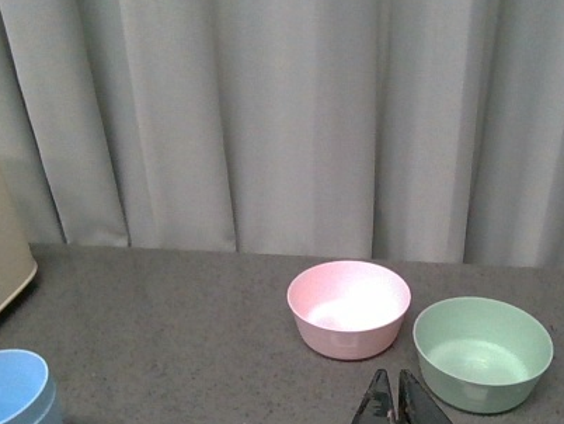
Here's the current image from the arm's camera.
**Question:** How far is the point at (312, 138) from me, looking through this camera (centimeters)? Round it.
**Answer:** approx. 62 centimeters

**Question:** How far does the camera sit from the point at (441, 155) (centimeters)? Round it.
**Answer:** approx. 62 centimeters

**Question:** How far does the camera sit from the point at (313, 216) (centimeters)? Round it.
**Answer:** approx. 67 centimeters

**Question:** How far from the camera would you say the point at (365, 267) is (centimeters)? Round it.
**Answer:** approx. 59 centimeters

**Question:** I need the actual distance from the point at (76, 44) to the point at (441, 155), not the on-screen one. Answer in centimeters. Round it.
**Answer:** approx. 41 centimeters

